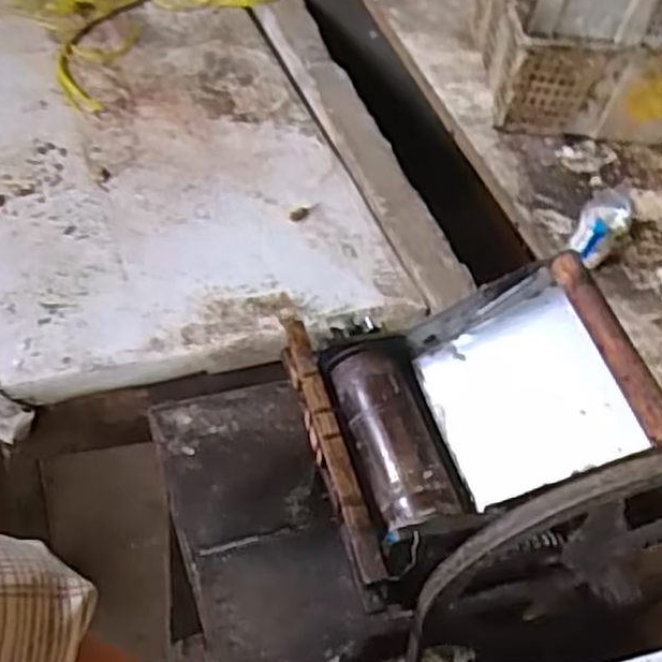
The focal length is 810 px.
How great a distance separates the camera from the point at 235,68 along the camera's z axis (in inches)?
53.46

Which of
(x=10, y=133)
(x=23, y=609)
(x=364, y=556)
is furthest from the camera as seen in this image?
(x=10, y=133)

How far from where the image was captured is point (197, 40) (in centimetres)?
140.4

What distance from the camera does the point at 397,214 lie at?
116.5 centimetres

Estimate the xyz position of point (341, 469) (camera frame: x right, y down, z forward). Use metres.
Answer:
(0.007, 0.100, 0.587)

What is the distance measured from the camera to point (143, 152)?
1171 mm

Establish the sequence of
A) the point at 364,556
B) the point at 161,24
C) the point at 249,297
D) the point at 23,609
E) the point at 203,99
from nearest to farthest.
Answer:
the point at 23,609 < the point at 364,556 < the point at 249,297 < the point at 203,99 < the point at 161,24

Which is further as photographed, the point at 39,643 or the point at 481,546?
the point at 481,546

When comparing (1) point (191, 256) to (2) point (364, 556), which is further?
(1) point (191, 256)

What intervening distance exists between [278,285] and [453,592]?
0.58m

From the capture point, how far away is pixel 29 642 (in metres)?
0.32

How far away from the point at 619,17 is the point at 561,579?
3.960ft

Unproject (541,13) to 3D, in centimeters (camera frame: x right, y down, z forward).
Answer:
(37.3, -56.8, 148.9)

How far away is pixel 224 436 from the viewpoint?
85.2 cm

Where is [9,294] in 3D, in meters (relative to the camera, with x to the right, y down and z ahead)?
(-0.385, -0.043, 0.953)

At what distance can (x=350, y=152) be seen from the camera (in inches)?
49.43

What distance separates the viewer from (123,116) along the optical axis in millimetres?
1222

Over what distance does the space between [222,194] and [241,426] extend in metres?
0.40

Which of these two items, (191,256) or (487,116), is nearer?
(191,256)

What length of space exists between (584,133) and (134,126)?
2.273 ft

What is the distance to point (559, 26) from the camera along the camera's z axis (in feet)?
4.83

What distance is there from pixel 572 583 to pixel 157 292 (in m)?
0.62

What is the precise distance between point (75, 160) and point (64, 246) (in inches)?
6.62
